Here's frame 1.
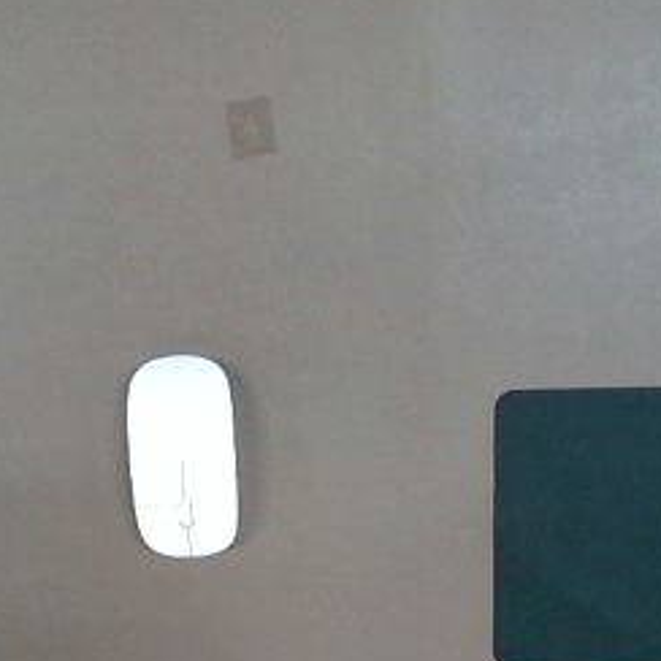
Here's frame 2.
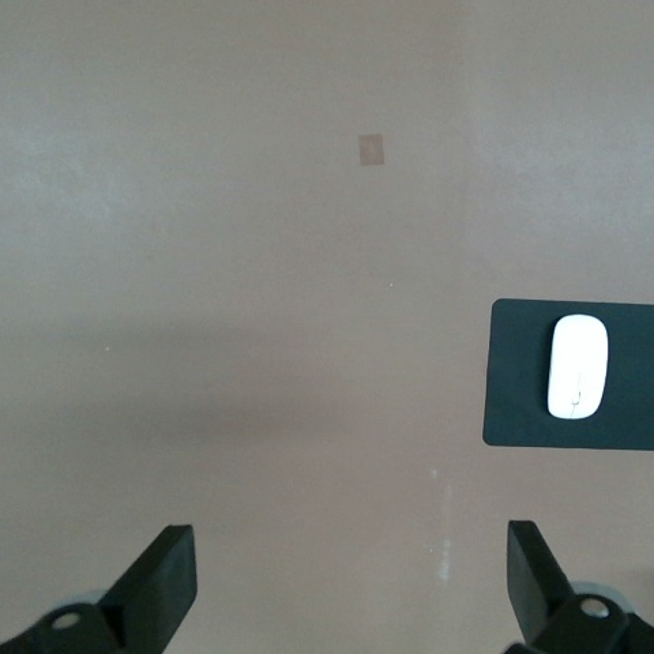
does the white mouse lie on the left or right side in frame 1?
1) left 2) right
1)
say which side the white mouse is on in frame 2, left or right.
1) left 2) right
2)
